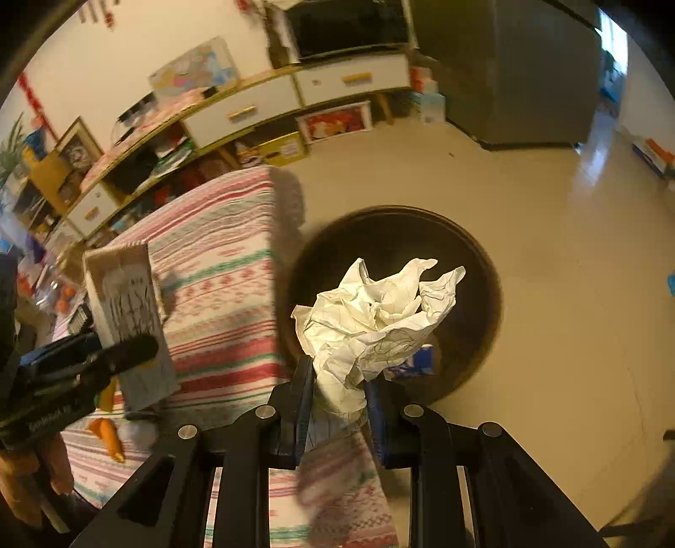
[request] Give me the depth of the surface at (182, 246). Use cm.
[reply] ~35.3 cm
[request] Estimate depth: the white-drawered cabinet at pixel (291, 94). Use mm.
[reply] ~789 mm
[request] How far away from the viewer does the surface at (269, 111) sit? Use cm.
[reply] ~83.1 cm
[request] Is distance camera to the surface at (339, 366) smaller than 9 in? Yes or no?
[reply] yes
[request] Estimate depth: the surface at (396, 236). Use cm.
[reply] ~36.3 cm
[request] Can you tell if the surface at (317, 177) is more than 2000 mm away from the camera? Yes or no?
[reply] no
